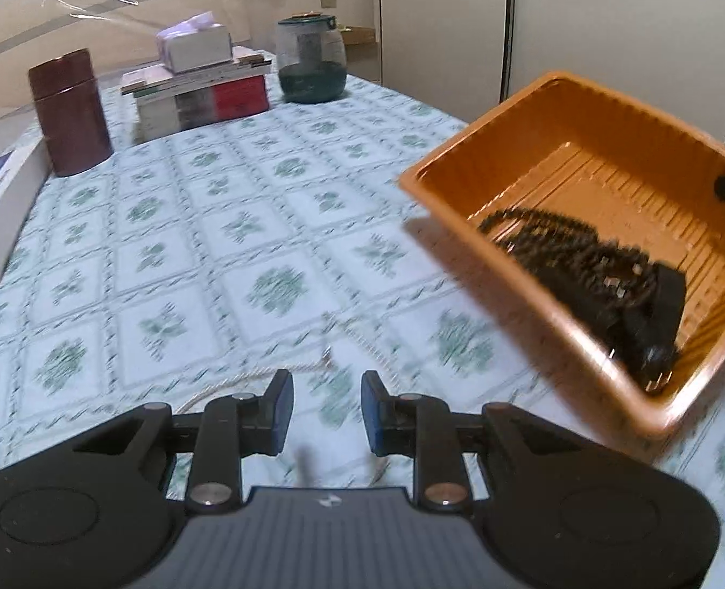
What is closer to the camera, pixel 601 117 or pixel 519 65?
pixel 601 117

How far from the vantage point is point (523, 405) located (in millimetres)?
207

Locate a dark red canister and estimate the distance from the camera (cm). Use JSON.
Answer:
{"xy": [68, 113], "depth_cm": 42.7}

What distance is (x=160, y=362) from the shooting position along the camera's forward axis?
228 mm

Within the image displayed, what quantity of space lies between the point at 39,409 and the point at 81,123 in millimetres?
467

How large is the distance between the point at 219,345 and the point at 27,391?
0.149m

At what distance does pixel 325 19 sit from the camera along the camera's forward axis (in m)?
0.555

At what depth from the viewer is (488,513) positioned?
5.5 centimetres

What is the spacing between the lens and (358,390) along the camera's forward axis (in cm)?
21.7

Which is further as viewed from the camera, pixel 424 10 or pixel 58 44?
pixel 424 10

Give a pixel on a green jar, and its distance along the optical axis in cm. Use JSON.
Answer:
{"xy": [310, 67], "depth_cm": 59.9}

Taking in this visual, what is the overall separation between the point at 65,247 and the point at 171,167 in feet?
0.590

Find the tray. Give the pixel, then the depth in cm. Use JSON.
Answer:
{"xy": [582, 156], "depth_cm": 31.4}

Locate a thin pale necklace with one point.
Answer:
(243,378)

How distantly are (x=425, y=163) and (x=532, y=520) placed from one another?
293 millimetres

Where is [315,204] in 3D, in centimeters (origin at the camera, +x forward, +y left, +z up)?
(36.9, 4.4, 8.4)

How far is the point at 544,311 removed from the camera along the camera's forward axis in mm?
204

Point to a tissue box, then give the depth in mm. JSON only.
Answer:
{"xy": [199, 50], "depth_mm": 484}

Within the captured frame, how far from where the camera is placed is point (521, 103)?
310 millimetres

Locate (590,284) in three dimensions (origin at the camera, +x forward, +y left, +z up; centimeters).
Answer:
(23.7, -15.1, 0.6)

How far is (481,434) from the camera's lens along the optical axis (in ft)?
0.296

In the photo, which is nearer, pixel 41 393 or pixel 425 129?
pixel 41 393
